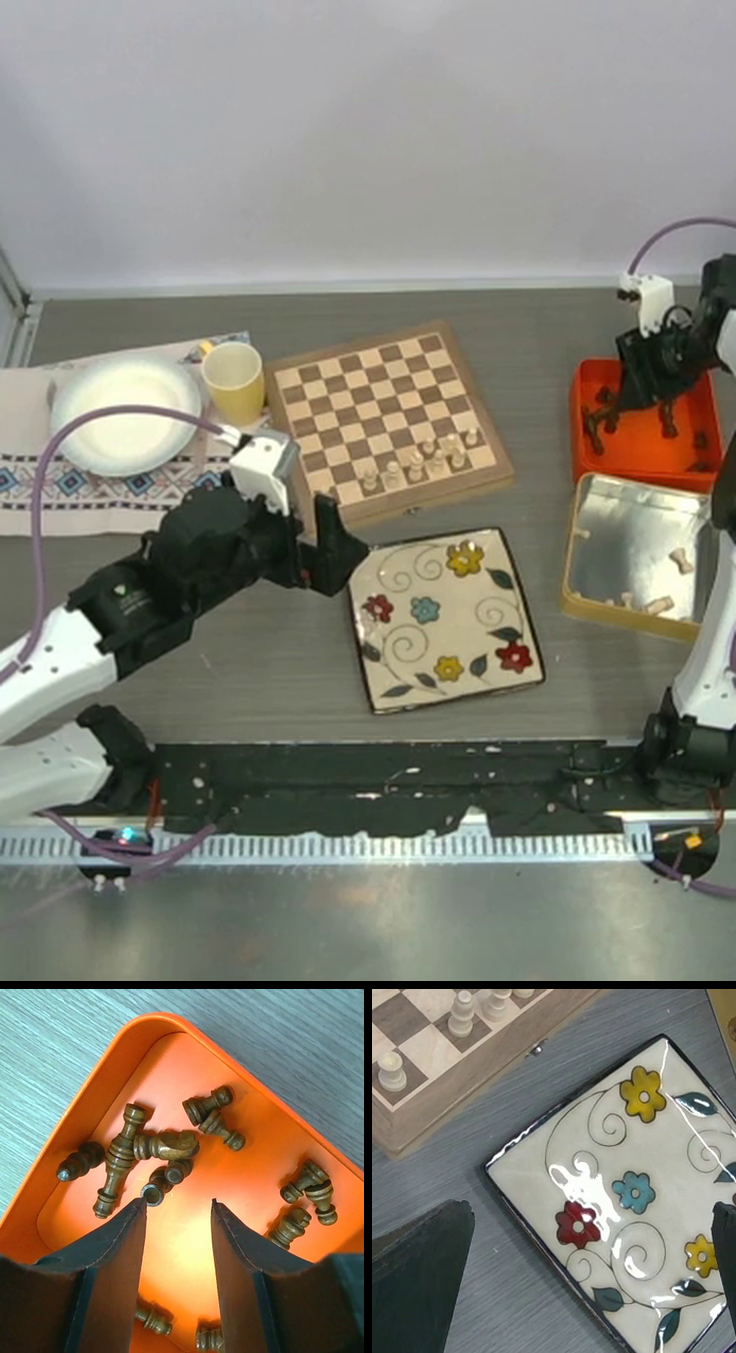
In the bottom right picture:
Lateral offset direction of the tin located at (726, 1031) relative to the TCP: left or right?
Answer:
right
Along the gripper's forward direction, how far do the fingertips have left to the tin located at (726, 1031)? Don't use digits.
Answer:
twenty-nine centimetres
